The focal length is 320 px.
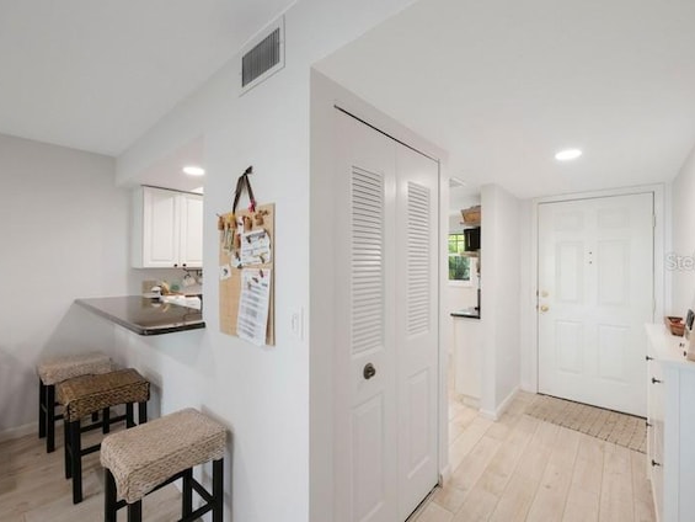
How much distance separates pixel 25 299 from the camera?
282 cm

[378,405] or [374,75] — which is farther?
[378,405]

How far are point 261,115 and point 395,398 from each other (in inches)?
60.0

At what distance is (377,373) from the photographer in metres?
1.56

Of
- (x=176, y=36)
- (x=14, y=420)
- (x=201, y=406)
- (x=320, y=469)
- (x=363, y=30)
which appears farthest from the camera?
(x=14, y=420)

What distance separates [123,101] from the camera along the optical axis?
6.99ft

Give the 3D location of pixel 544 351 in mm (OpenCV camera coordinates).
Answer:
(2148, 982, 3376)

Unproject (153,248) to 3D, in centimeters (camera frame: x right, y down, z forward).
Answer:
(-182, -12, 316)

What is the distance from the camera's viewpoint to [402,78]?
1287 millimetres

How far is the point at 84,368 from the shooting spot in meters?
2.65

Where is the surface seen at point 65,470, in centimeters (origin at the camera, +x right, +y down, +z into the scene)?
(-188, 141, 228)

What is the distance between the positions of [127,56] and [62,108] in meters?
1.02

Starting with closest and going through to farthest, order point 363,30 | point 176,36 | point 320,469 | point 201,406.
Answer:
point 363,30 → point 320,469 → point 176,36 → point 201,406

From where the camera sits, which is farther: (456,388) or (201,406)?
(456,388)

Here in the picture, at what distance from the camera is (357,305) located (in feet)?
4.76

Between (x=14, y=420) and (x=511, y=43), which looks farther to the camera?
(x=14, y=420)

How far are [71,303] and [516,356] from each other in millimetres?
4371

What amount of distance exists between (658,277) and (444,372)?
232 centimetres

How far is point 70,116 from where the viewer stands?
238 centimetres

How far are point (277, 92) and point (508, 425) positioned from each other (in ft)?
10.2

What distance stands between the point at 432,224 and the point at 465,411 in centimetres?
210

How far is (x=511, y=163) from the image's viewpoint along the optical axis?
2.32 meters

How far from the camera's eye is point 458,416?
2.98 metres
